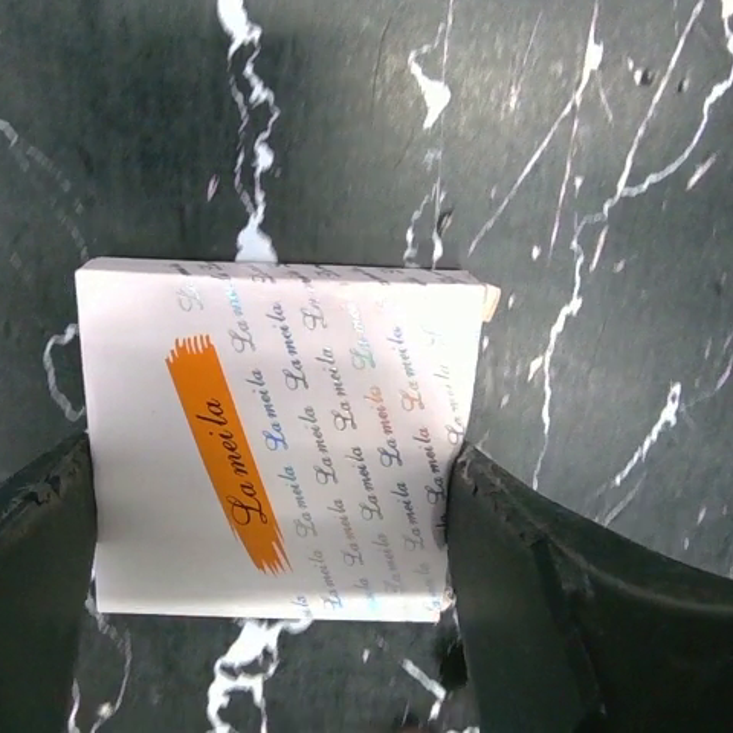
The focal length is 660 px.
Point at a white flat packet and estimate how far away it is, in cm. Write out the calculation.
Pixel: (283, 382)
Edges: (89, 435), (459, 448)
Apparent span = sqrt((459 - 89)^2 + (448 - 435)^2) = 370 px
Physical span ≈ 7.4 cm
Distance from the camera = focal length * physical span / apparent span = 660 * 7.4 / 370 = 13.2 cm
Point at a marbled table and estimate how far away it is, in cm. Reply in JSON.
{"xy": [718, 229], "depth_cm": 13.7}
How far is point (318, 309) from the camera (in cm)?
12.2
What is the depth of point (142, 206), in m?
0.136
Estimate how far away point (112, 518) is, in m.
0.138
